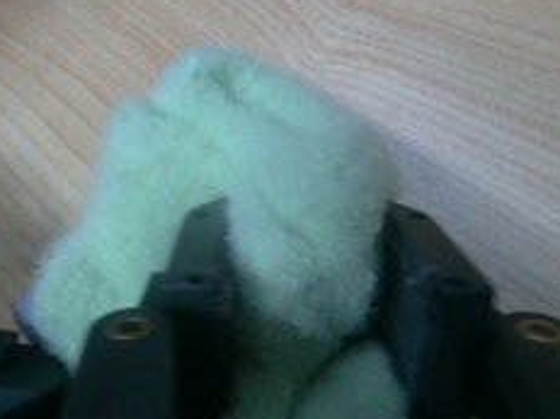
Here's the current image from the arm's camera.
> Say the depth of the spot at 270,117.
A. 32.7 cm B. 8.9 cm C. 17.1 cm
B
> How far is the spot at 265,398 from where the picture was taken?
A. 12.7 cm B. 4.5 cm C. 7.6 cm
C
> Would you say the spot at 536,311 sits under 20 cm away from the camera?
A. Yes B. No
A
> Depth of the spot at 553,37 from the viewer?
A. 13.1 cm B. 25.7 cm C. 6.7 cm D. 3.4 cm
A
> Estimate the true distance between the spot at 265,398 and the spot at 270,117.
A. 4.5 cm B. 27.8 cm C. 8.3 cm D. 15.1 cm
A
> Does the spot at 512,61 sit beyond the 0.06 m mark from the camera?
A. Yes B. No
A
